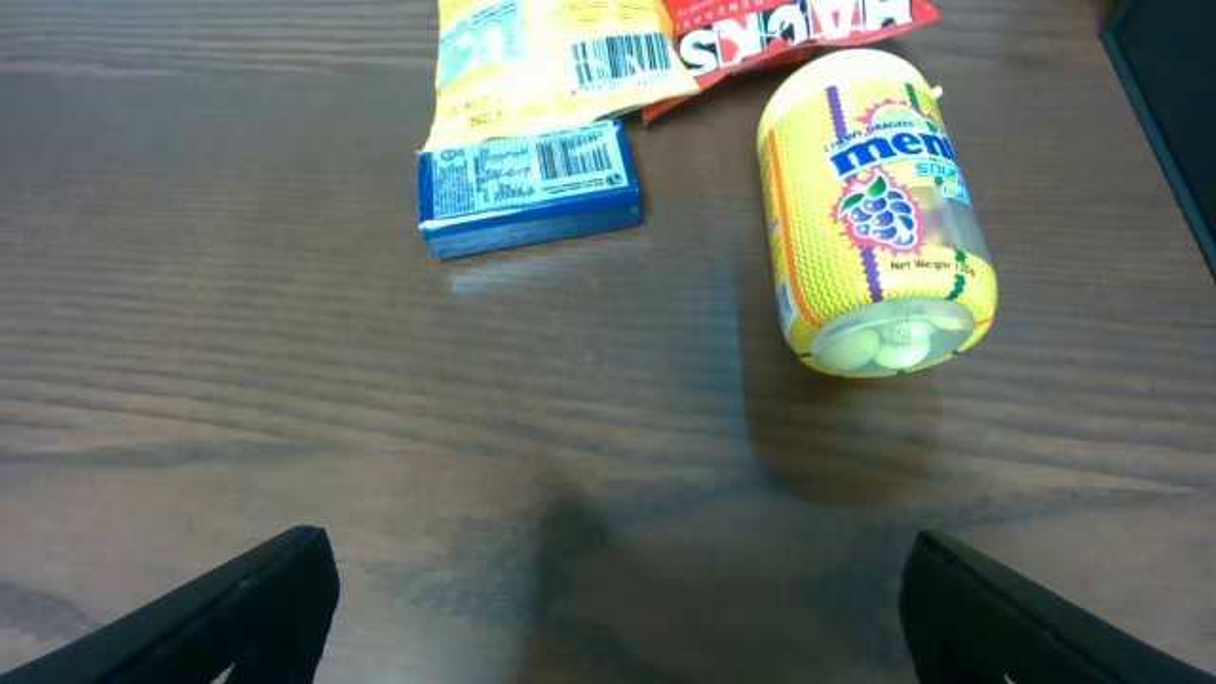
Operator: Check this for me: is the blue Oreo pack at (529, 189) narrower than 0.8 inches?
Robot: Nope.
Operator: Is the blue Oreo pack at (529, 189) positioned on the right or on the left of the red snack packet at (736, 35), as seen in the image?
Robot: Left.
Operator: Vertical direction only, in the image: which way is the yellow packet at (551, 63) from the blue Oreo pack at (529, 189), up or down?
Robot: Up.
